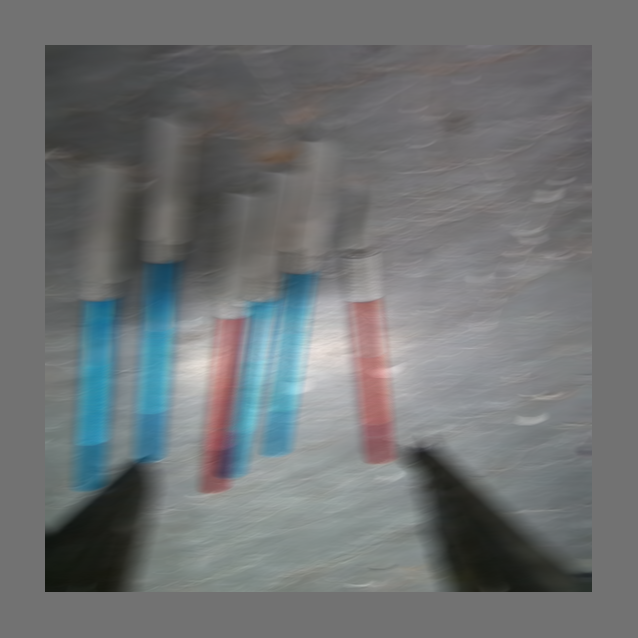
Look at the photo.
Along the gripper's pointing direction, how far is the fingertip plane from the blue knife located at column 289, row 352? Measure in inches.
2.3 in
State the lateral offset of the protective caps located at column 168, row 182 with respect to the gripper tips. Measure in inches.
left 1.7 in
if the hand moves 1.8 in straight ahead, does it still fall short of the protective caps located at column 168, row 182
yes
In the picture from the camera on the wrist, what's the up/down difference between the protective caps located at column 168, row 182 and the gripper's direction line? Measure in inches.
up 3.0 in
